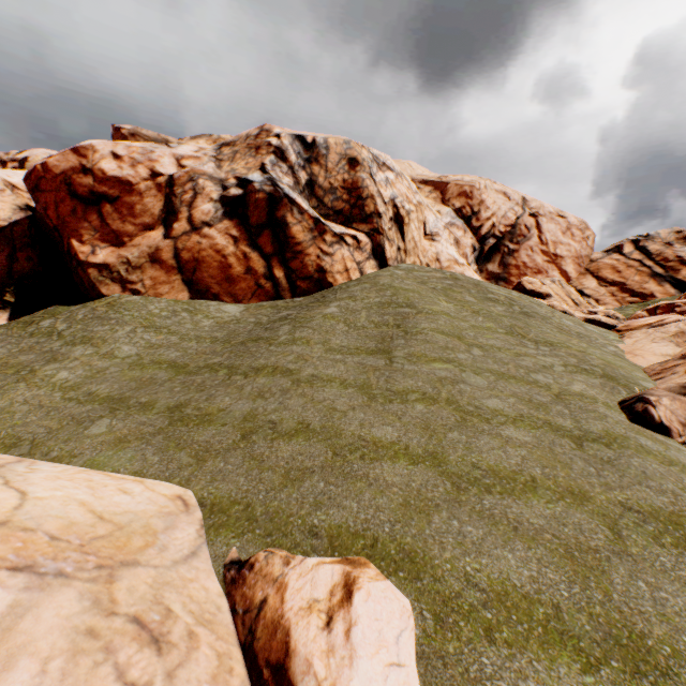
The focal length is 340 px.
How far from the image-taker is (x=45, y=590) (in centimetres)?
466

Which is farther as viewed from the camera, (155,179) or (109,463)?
(155,179)

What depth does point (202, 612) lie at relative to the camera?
5449 mm

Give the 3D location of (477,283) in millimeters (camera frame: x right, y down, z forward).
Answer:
(10761, -4759, 27438)

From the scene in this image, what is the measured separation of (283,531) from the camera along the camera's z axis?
706cm

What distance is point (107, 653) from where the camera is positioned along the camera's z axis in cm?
428

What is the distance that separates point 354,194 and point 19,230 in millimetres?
26374

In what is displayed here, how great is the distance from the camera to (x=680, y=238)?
51.1m

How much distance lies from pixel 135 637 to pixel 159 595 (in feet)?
2.54

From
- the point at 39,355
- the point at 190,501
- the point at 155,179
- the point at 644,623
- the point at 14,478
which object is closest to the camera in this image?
the point at 644,623

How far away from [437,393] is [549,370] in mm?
6079

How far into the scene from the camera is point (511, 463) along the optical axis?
28.3 feet

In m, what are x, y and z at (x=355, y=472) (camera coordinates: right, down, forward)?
(0.30, 3.16, 8.38)

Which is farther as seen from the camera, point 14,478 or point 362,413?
point 362,413

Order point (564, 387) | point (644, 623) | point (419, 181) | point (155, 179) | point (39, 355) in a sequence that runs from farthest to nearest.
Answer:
point (419, 181) > point (155, 179) > point (39, 355) > point (564, 387) > point (644, 623)

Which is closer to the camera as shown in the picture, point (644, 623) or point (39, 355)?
point (644, 623)

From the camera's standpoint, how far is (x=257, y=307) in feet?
81.0

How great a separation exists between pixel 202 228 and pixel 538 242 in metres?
47.2

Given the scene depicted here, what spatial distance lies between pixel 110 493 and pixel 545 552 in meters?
8.54

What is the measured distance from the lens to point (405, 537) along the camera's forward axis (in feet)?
21.7

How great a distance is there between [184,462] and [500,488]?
320 inches

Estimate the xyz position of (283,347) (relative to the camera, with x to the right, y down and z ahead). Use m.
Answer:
(-2.82, 0.23, 16.27)

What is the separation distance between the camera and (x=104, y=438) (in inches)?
432
